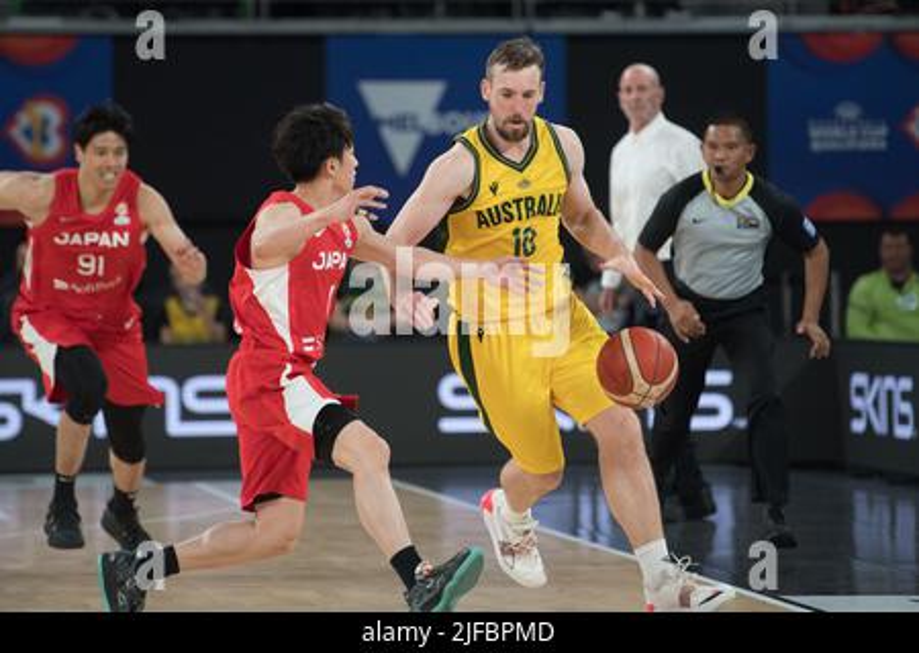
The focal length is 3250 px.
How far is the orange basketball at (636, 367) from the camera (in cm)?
1171.5
